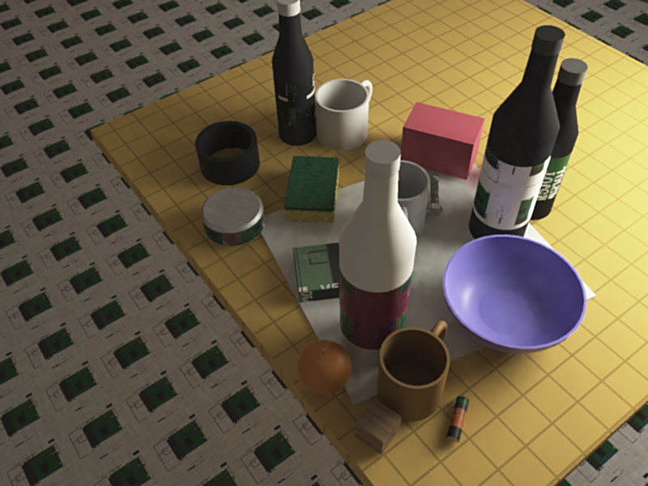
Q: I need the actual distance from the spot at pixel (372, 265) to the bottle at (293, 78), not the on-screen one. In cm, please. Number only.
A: 40.8
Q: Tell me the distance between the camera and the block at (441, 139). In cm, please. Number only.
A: 91.3
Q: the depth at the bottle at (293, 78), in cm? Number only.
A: 91.5
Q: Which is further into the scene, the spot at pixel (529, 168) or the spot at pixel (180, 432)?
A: spot at pixel (180, 432)
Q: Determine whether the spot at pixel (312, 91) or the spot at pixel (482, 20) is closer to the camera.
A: spot at pixel (312, 91)
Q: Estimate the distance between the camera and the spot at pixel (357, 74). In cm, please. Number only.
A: 112.9
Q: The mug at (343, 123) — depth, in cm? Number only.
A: 96.0
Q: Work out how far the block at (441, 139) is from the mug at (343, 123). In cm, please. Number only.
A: 15.0
